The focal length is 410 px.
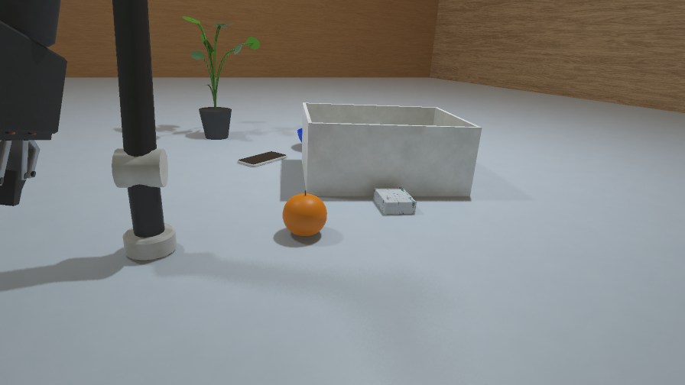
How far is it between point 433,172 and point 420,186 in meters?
0.046

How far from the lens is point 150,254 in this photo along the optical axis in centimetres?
63.4

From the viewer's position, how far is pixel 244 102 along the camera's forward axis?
2.207m

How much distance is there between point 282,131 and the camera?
157.3 centimetres

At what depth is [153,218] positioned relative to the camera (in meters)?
0.634

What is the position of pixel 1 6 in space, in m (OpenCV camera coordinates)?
(-0.199, -0.109, 0.238)

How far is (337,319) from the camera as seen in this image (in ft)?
1.736

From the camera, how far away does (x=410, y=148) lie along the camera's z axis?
0.933 meters

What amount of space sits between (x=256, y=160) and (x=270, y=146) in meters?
0.198

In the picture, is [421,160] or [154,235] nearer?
[154,235]

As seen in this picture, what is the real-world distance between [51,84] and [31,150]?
5.2cm

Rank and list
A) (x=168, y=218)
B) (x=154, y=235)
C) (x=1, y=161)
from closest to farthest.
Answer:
(x=1, y=161) → (x=154, y=235) → (x=168, y=218)

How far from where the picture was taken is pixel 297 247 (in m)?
0.708

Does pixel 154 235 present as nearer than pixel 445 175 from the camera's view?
Yes

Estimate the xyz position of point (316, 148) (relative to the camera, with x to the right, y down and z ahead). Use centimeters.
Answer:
(-5.7, -9.8, 90.4)

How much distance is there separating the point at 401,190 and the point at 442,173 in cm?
11.7

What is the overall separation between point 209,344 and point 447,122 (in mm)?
864

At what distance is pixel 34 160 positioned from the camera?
0.984 feet

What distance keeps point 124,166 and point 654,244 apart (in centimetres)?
95.6

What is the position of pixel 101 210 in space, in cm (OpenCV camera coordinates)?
(-47.9, 3.6, 80.8)

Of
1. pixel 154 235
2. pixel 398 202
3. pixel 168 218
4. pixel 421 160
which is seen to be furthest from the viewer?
pixel 421 160

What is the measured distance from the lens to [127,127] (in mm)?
590
